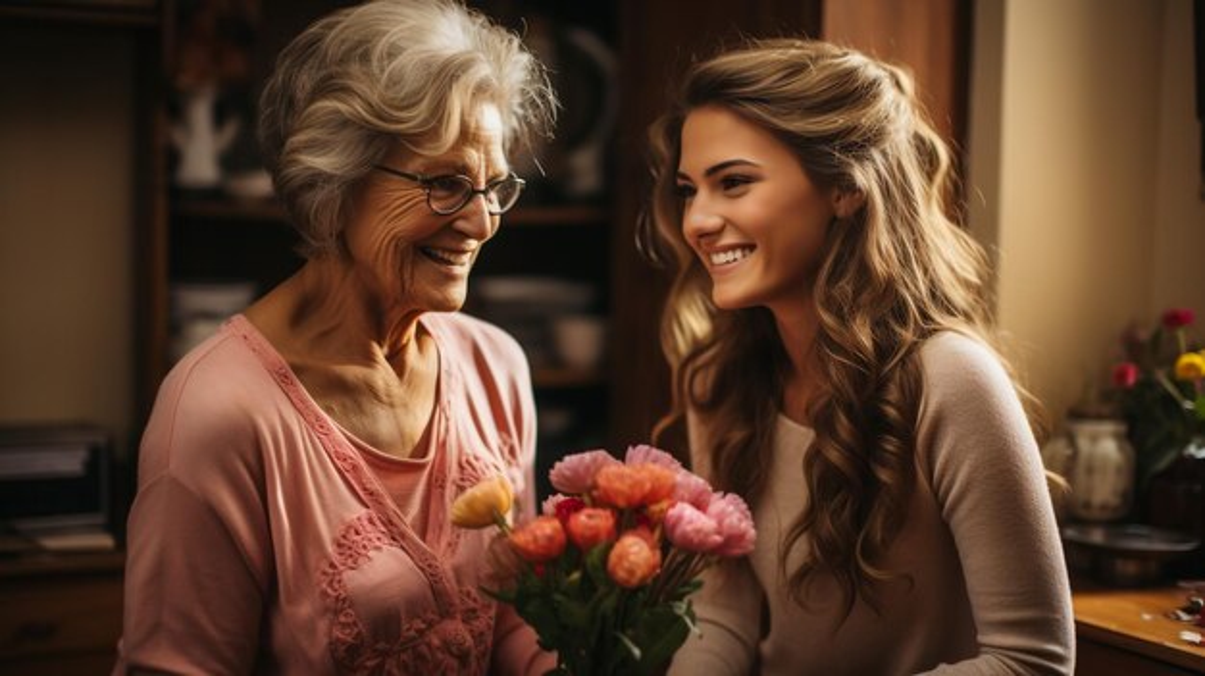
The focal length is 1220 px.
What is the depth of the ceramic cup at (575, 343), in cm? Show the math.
Edges: (580, 314), (580, 372)
True size ≈ 13.7 cm
Apparent size = 372 - 314 = 58 px
Distance from the camera = focal length · true size / apparent size = 1220 · 13.7 / 58 = 288.2 cm
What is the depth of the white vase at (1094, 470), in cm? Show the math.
Edges: (1098, 419), (1098, 523)
True size ≈ 18.2 cm
Apparent size = 523 - 419 = 104 px
Distance from the camera = focal length · true size / apparent size = 1220 · 18.2 / 104 = 213.5 cm
